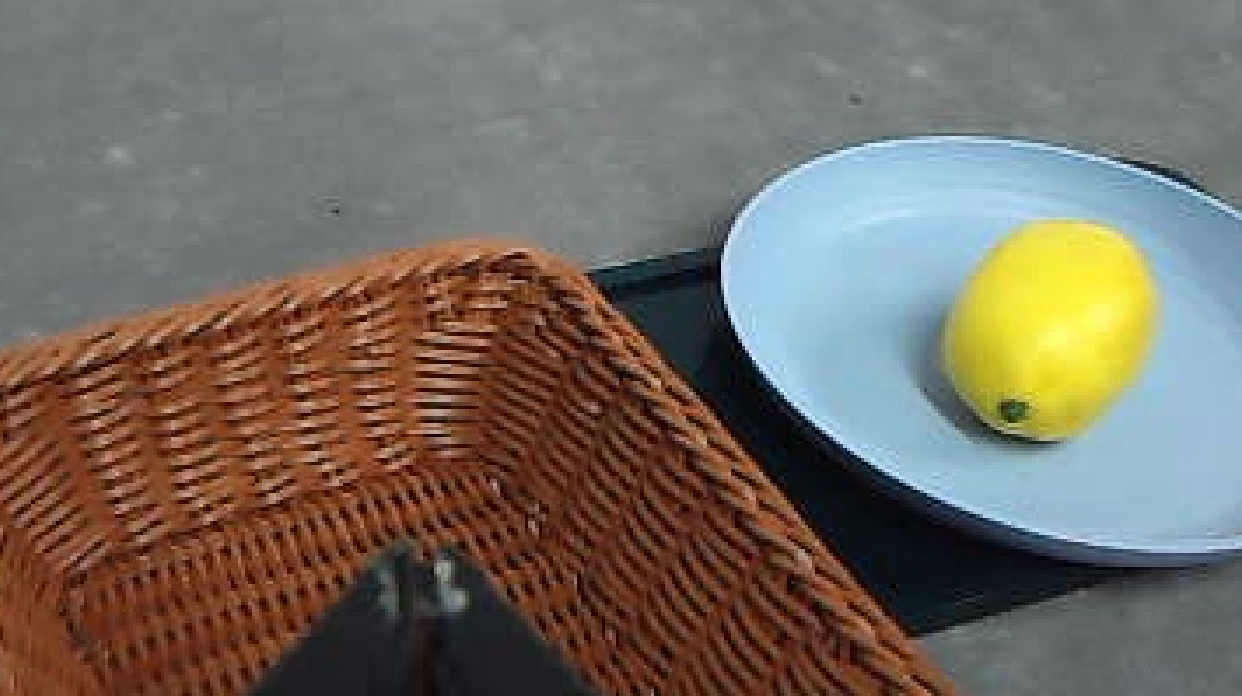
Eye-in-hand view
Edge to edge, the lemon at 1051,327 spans 2.8 inches.
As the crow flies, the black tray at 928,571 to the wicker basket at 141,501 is 8.7 inches.
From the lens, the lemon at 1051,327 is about 18.6 inches away.
